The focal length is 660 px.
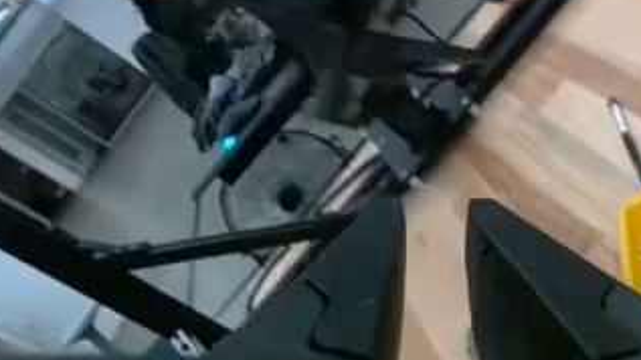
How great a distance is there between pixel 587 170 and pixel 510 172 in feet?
0.32

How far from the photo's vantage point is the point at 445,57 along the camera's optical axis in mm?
417

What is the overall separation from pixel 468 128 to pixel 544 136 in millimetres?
134

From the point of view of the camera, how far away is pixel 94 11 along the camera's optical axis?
4.61 metres

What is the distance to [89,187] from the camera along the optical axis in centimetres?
497.7

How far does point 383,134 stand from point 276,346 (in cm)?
76.6

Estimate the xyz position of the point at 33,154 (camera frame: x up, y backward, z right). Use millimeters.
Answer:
(194, -4849, -2032)

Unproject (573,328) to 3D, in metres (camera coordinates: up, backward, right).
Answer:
(-0.014, -0.063, 0.025)

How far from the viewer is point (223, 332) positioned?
828 millimetres

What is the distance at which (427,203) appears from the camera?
720 mm

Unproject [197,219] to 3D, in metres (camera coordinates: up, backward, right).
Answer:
(-0.252, -4.535, -0.814)

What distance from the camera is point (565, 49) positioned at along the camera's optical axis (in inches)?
26.07

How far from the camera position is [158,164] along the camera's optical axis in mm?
4943

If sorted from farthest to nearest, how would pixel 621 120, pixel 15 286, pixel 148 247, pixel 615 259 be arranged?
pixel 15 286 → pixel 148 247 → pixel 621 120 → pixel 615 259

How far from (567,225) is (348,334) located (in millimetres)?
501

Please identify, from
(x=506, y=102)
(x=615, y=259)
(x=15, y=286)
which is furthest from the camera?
(x=15, y=286)

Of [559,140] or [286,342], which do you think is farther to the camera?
[559,140]

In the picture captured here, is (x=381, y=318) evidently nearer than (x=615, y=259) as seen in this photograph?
Yes

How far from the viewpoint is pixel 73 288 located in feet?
2.47

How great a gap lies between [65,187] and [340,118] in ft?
15.86

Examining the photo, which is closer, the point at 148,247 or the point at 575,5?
the point at 575,5

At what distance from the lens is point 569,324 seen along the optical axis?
0.06 metres

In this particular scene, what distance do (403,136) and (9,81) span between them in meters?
4.41
